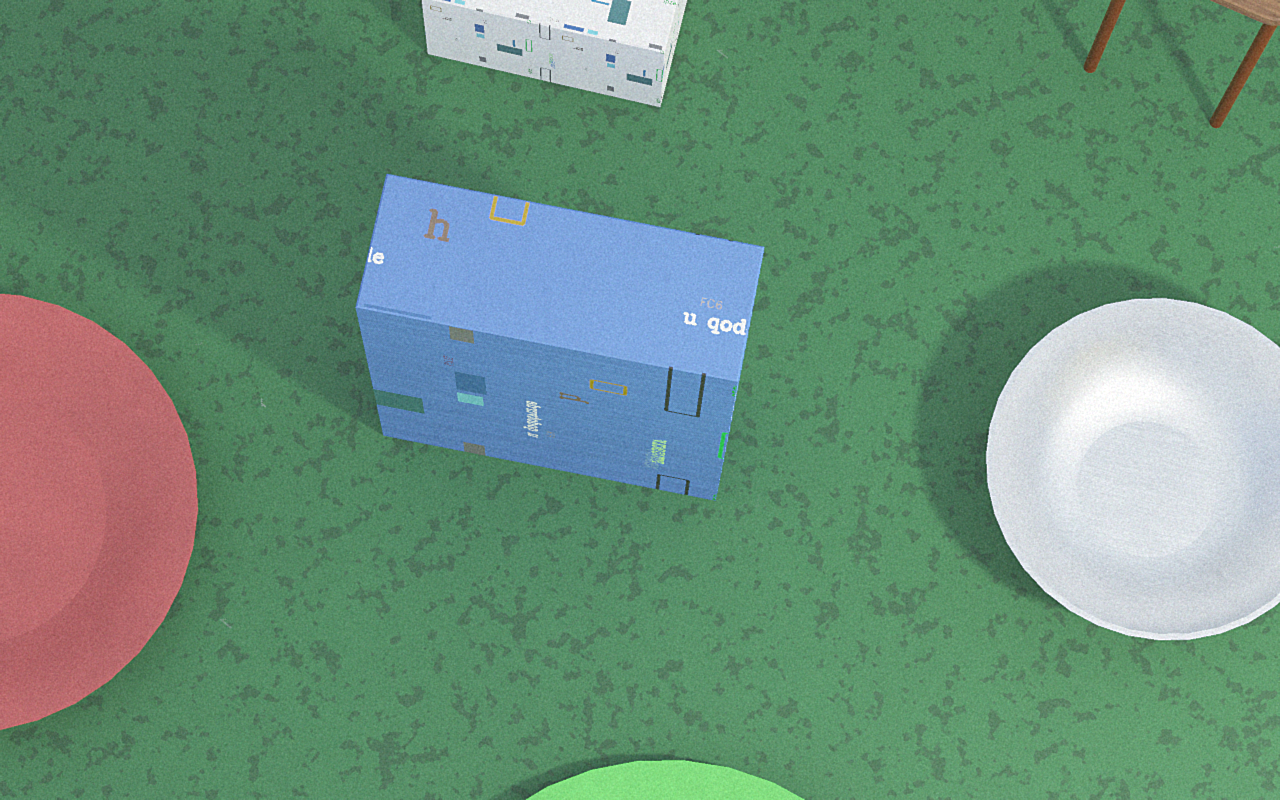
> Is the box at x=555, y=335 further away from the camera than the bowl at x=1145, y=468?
no
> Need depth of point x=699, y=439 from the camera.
1.51 metres
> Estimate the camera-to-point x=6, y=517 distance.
1.60 metres
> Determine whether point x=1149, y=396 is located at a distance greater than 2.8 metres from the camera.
no
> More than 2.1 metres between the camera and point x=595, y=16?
no
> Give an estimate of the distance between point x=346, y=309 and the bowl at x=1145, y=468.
0.42 metres
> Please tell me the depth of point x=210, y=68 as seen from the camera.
1.67 metres
